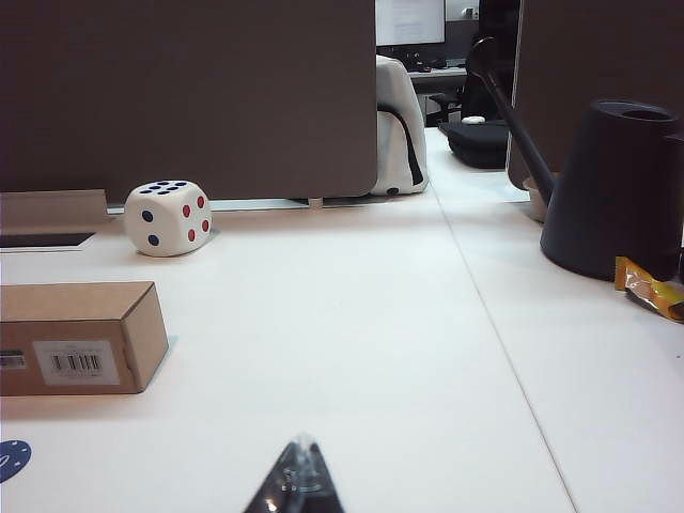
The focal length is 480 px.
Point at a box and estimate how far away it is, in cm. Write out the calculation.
Location: (83, 339)
Endpoints: (82, 284), (84, 394)
Apparent span = √((84 − 82)² + (394 − 284)²) = 110 px
Physical span ≈ 8.9 cm
Distance = focal length × physical span ÷ apparent span = 480 × 8.9 ÷ 110 = 38.8 cm
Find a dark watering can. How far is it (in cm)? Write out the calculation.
Location: (616, 198)
Endpoints: (541, 240), (598, 101)
Apparent span = √((598 − 541)² + (240 − 101)²) = 150 px
Physical span ≈ 16.6 cm
Distance = focal length × physical span ÷ apparent span = 480 × 16.6 ÷ 150 = 53.1 cm
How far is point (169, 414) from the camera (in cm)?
35.7
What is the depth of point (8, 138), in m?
0.740
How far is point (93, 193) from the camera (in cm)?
73.8
